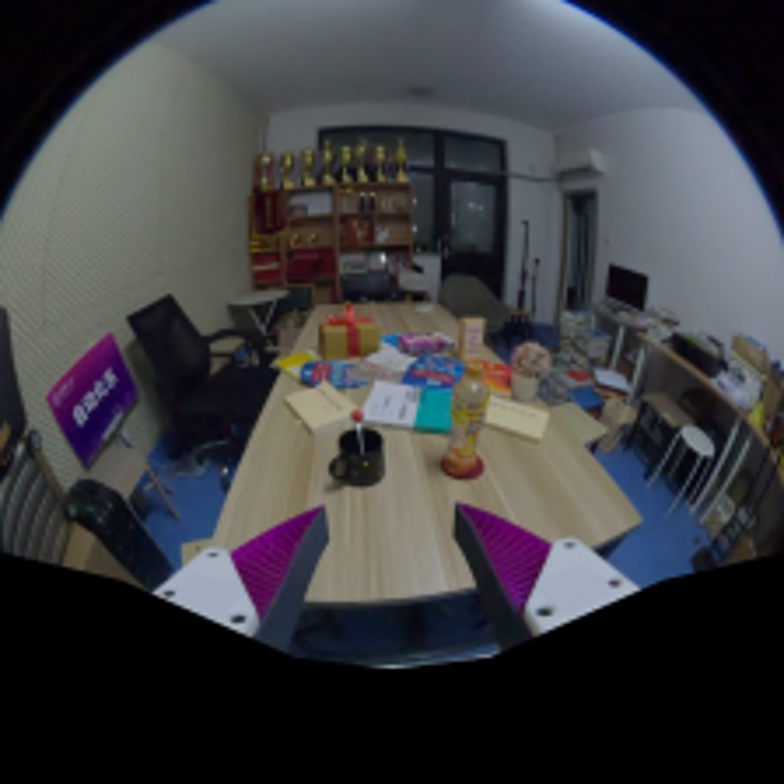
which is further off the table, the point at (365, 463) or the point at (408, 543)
point at (365, 463)
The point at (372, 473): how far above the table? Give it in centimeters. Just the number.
3.1
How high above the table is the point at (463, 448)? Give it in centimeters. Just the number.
7.0
